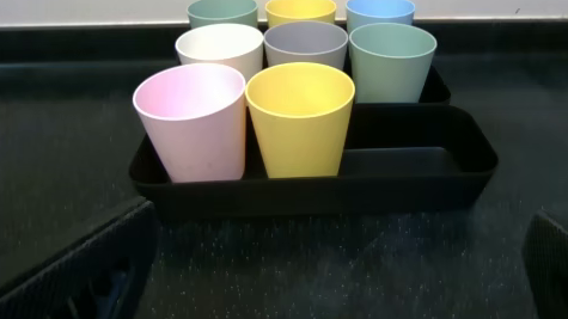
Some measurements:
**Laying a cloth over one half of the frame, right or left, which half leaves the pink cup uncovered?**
right

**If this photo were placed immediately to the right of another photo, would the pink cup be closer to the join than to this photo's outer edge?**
yes

